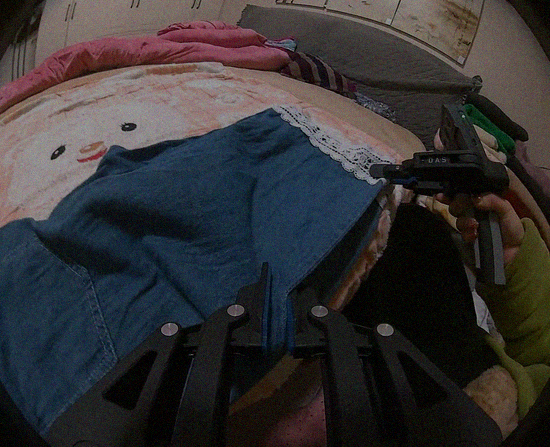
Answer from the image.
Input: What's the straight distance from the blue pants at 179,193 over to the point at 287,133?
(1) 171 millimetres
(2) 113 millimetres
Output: 1
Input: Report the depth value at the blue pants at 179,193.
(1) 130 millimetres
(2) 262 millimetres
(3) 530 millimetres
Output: 1
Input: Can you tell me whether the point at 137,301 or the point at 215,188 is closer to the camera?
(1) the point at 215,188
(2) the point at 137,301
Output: 2
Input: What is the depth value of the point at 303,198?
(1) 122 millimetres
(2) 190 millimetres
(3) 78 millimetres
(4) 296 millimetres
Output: 2
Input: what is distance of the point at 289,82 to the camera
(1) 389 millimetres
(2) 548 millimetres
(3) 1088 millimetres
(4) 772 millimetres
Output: 4
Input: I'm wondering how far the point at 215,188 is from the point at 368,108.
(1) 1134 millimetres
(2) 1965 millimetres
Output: 1
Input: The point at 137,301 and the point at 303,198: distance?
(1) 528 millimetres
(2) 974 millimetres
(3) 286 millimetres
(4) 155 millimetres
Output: 4
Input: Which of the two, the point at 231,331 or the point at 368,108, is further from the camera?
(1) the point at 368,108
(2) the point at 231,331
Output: 1
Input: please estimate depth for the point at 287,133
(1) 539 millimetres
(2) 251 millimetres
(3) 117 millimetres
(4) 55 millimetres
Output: 2
